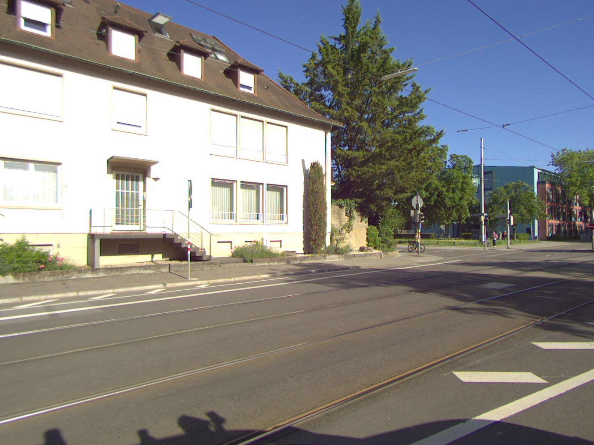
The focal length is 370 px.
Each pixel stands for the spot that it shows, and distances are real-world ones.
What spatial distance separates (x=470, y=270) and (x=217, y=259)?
9.87m

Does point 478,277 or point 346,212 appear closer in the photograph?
point 478,277

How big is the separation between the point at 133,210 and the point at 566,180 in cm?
7579

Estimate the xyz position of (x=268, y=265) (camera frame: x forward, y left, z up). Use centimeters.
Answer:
(1526, 120, -173)

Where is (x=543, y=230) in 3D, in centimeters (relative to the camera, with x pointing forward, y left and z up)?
(7006, -4632, -150)

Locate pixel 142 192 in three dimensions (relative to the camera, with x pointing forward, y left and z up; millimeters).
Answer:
(14894, 6393, 1185)

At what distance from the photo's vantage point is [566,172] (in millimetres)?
68276

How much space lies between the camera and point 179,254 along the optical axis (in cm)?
1585

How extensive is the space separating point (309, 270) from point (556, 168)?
7571cm

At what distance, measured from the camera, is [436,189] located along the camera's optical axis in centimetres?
4219

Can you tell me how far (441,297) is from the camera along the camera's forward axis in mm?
8013

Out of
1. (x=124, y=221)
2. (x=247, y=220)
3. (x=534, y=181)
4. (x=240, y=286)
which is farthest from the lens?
(x=534, y=181)

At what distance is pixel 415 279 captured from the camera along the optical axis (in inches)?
427

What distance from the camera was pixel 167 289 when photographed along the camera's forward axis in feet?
32.3

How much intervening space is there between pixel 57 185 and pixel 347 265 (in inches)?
468

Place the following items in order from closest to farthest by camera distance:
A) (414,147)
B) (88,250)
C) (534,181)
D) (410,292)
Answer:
(410,292) → (88,250) → (414,147) → (534,181)

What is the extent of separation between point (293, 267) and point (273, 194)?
593cm

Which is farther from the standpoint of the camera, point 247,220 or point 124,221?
point 247,220

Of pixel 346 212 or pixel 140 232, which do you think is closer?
pixel 140 232

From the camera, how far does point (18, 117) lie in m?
12.3

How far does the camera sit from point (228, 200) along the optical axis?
18.1m

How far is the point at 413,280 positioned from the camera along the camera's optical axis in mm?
10612

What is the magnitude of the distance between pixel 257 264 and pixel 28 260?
8081 millimetres
